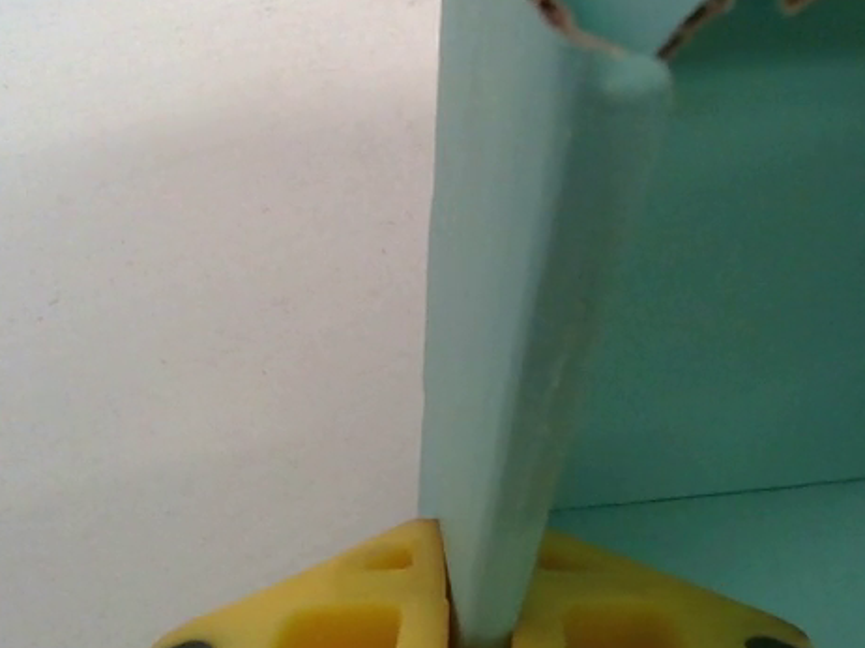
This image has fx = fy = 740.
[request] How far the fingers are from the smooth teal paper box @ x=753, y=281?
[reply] 2.2in.
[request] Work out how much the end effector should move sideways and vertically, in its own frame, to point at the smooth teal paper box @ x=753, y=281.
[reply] Right by 1.5in; up by 1.0in.
